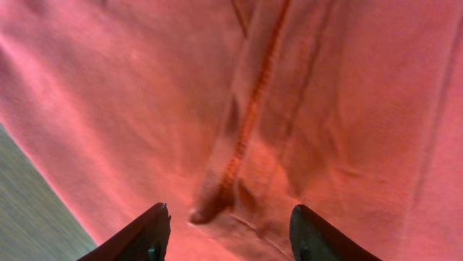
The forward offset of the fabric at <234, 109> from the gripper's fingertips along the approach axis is 0.025 meters.
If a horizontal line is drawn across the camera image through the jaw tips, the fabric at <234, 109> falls above it.
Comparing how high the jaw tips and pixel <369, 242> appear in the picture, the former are higher.
